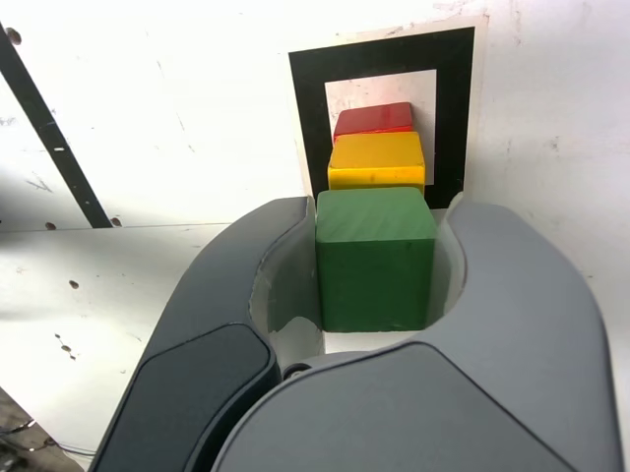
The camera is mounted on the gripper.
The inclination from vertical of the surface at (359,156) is 2°.
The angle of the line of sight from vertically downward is 36°.
